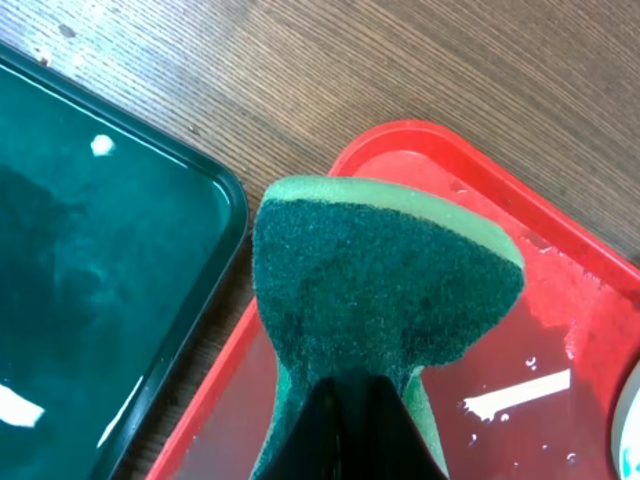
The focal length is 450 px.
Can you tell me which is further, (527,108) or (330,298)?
(527,108)

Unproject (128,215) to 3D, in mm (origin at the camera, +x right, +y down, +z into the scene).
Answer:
(-92, -12, 226)

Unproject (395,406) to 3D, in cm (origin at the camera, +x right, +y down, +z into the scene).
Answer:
(1.3, 2.9, 7.7)

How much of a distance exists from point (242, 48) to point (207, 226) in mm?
91

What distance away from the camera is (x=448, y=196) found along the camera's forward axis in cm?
25.0

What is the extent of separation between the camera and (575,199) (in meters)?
0.27

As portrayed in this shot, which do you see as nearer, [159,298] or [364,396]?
[364,396]

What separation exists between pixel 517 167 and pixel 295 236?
8.46 inches

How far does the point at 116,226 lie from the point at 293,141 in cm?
9.7

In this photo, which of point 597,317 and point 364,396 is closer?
point 364,396

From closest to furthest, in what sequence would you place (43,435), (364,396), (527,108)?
(364,396)
(43,435)
(527,108)

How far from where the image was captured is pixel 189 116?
0.23m

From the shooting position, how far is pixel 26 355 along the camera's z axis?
22.6 centimetres

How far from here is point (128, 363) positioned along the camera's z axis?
0.766 feet

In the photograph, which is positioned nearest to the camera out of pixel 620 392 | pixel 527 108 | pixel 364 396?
pixel 364 396

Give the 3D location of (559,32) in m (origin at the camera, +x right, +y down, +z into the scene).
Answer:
(0.142, -0.124, 0.254)

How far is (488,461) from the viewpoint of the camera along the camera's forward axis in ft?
0.90

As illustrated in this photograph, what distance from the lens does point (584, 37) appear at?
0.26 metres

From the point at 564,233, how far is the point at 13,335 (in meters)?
0.30

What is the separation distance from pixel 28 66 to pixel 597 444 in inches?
15.53

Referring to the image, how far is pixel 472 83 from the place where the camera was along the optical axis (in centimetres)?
25.0

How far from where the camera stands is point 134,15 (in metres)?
0.22

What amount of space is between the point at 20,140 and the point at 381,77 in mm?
177
